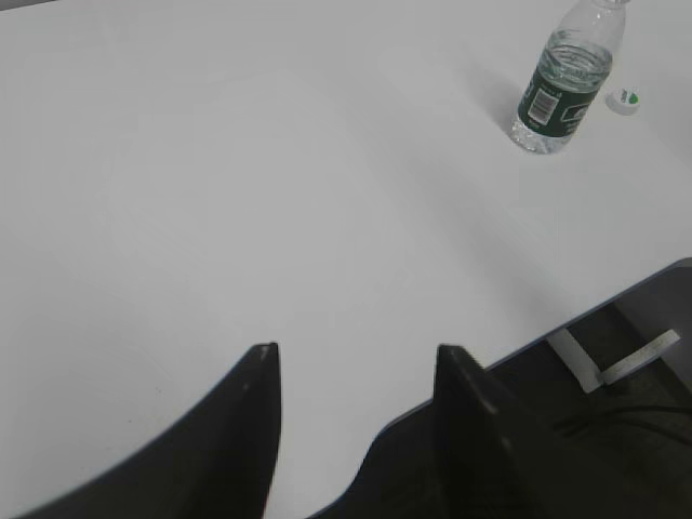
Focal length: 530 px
Say the depth of the cap. (in cm) Answer in JSON.
=> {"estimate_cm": 61.6}
Determine the distance from point <678, 23> to point <340, 306>. (in cm) Answer in JSON.
=> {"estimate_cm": 69.5}
